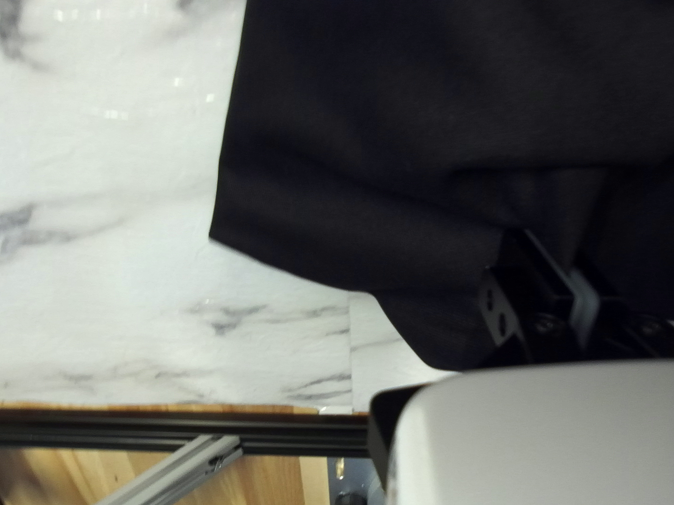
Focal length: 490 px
farther object (point x=332, y=307 | point x=74, y=28) ... point x=332, y=307
farther object (point x=453, y=59 | point x=89, y=436) ... point x=89, y=436
farther object (point x=426, y=234 | point x=476, y=58) ... point x=426, y=234
distance camera to point x=283, y=400 ... 33 cm
range point x=89, y=436 to point x=476, y=58 ... 35 cm
